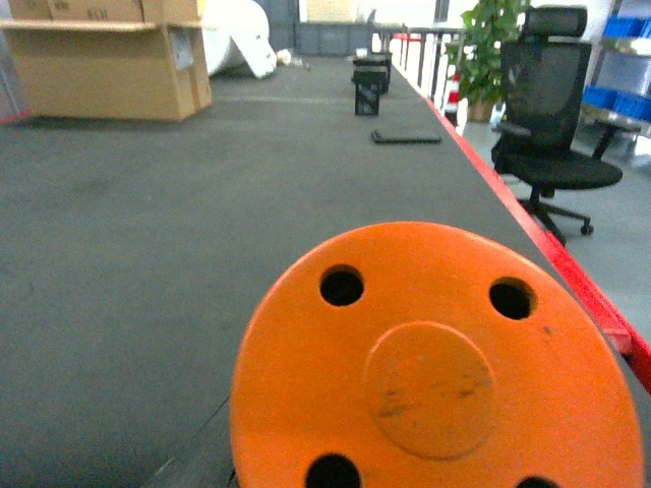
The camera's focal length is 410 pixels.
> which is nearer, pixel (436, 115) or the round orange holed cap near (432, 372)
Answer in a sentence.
Between pixel (436, 115) and the round orange holed cap near (432, 372), the one closer to the camera is the round orange holed cap near (432, 372).
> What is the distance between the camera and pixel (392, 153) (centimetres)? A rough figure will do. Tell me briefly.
The camera is separated from pixel (392, 153) by 95 cm.
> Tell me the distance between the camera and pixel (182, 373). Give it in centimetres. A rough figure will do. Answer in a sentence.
By my estimate, pixel (182, 373) is 38 cm from the camera.
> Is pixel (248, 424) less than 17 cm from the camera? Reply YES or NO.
YES.
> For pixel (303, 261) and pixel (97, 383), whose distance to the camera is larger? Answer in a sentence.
Out of pixel (303, 261) and pixel (97, 383), the one further from the camera is pixel (97, 383).
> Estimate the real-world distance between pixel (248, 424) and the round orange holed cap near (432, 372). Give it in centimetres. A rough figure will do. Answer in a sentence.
The segment joining pixel (248, 424) and the round orange holed cap near (432, 372) has a length of 3 cm.
